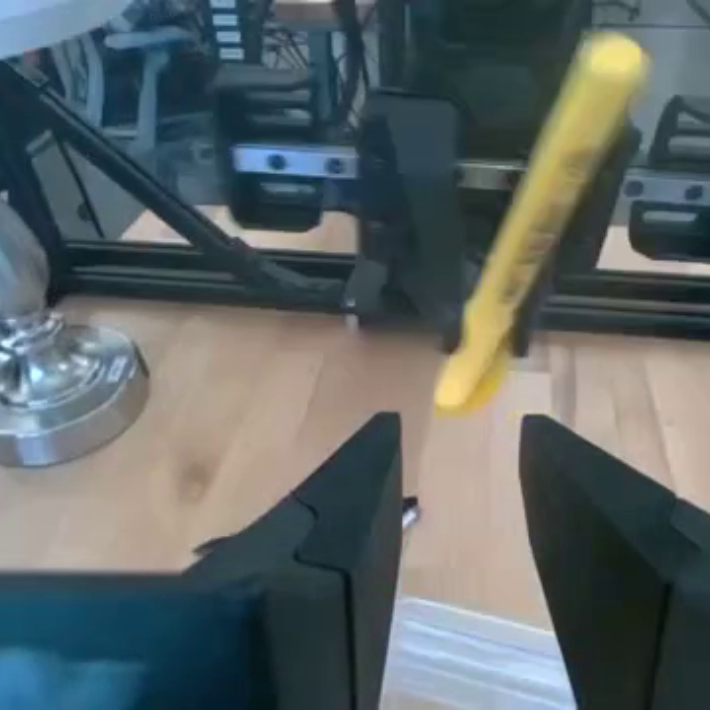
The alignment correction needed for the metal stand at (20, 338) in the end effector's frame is 28 cm left and 9 cm down.
